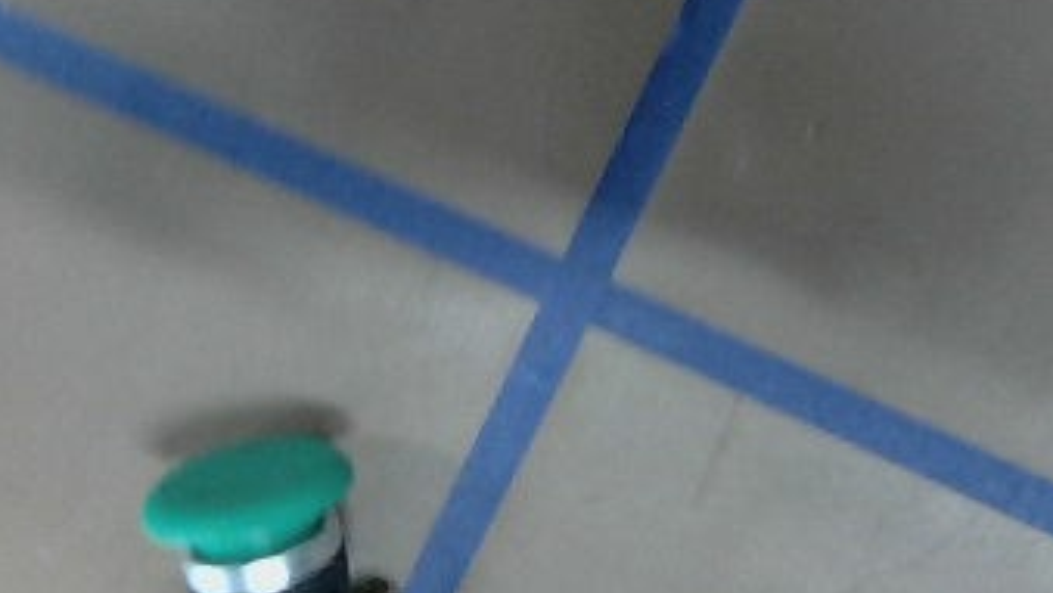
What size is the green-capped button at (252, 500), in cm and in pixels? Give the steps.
True size ~ 4.0 cm
Edge pixels: (148, 530), (351, 472)
Size in the image = sqrt((351 - 148)**2 + (530 - 472)**2) = 211 px
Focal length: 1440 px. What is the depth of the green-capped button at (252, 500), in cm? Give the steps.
Depth = focal length * true size / size in the image = 1440 * 4.0 / 211 = 27.3 cm
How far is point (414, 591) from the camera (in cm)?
29.1
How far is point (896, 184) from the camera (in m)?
0.270
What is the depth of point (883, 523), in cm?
28.7
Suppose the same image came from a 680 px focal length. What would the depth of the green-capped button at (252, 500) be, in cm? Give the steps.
Depth = focal length * true size / size in the image = 680 * 4.0 / 211 = 12.9 cm
